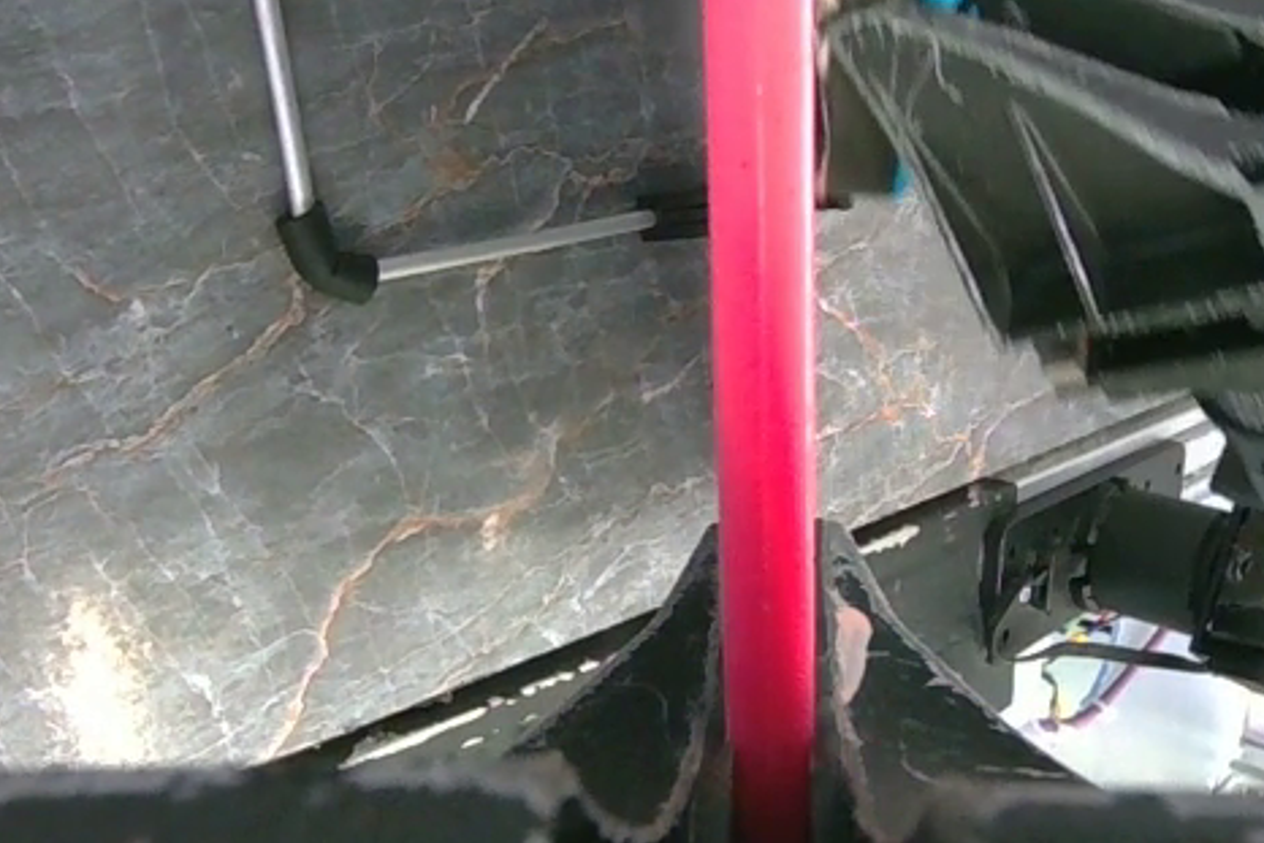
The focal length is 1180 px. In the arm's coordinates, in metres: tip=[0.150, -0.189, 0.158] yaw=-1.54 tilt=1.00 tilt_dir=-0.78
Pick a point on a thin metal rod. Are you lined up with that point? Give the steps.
Thin metal rod: at (272, 47)
Where the gripper would land if lowered straight down: (230, 370)
Gap right in the image ≈ 0.015 m
Gap up in the image ≈ 0.066 m
Image right, in the arm's axes = (cos(yaw), sin(yaw)) = (cos(-1.54), sin(-1.54)) = (0.031, -1.000)
Image up, in the arm's axes = (-sin(yaw), cos(yaw)) = (1.000, 0.031)
Move = gap right × image right + gap up × image up = 0.015 × (0.031, -1.000) + 0.066 × (1.000, 0.031) = (0.066, -0.013) m
Goal = tip + move = (0.150, -0.189) + (0.066, -0.013) = (0.216, -0.202) m
Distance to move = √(0.066² + (-0.013)²) = 0.067 m
Lined up (within 0.02 m)? 0.067 ≥ 0.02, so no
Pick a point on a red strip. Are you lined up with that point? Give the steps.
Red strip: at (760, 386)
Where the gripper would land if lowered straight down: (230, 370)
Gap right in the image ≈ -0.051 m (as if seen from straight overhead; perspective puts the point's pixel right of the landing spot)
Gap up in the image ≈ 0.038 m
Image right, in the arm's axes = (cos(yaw), sin(yaw)) = (cos(-1.54), sin(-1.54)) = (0.031, -1.000)
Image up, in the arm's axes = (-sin(yaw), cos(yaw)) = (1.000, 0.031)
Move = gap right × image right + gap up × image up = -0.051 × (0.031, -1.000) + 0.038 × (1.000, 0.031) = (0.036, 0.052) m
Goal = tip + move = (0.150, -0.189) + (0.036, 0.052) = (0.186, -0.137) m
Distance to move = √(0.036² + 0.052²) = 0.063 m
Lined up (within 0.02 m)? 0.063 ≥ 0.02, so no
